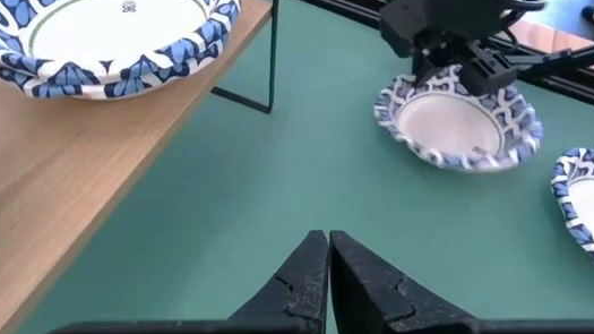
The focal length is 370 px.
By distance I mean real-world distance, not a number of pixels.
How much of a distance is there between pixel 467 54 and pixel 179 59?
0.289m

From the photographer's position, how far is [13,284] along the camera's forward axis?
19.0 centimetres

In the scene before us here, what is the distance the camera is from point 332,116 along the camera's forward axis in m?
0.497

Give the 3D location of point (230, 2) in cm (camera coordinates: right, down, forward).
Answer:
(-4.8, -11.7, 26.6)

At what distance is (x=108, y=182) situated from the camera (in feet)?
0.759

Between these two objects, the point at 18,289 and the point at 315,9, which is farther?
the point at 315,9

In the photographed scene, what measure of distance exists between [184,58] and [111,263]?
238 millimetres

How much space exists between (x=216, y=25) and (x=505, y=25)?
0.798 ft

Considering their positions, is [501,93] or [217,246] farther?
[501,93]

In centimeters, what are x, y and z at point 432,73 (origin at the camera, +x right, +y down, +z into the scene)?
(14.4, -9.9, 39.3)

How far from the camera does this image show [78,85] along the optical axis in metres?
0.216

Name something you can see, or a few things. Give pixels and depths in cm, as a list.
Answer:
- shelf bowl [99, 27]: 29.4 cm

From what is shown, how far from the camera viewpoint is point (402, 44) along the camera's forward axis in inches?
14.19

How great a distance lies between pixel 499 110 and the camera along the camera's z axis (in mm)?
500

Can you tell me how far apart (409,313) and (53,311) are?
1.248 ft

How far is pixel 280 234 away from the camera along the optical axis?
392 mm

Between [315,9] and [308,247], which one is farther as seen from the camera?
[315,9]

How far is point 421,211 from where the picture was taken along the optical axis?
42.5 cm
